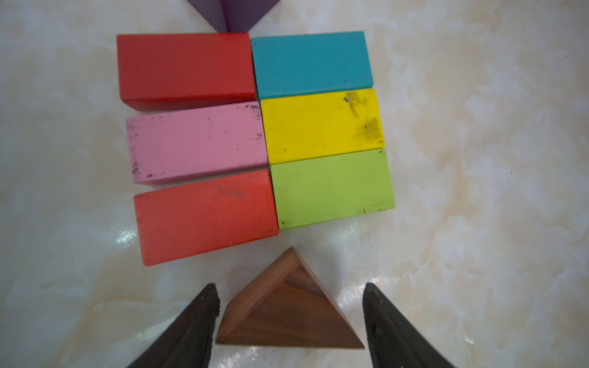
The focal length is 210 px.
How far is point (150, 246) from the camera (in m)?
0.09
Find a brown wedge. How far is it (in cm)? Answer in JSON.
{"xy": [287, 314], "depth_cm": 8.2}
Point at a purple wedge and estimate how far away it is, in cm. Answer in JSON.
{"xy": [229, 12], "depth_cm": 9.5}
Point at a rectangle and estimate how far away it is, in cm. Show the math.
Position in the image: (255, 140)
Opposite edges: (129, 153), (263, 132)
Apparent span = sqrt((263 - 129)**2 + (153 - 132)**2) = 136 px
Physical span ~ 5.9 cm
Depth = focal length * physical span / apparent span = 210 * 5.9 / 136 = 9.1 cm
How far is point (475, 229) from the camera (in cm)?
12.5
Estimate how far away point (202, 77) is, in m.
0.10
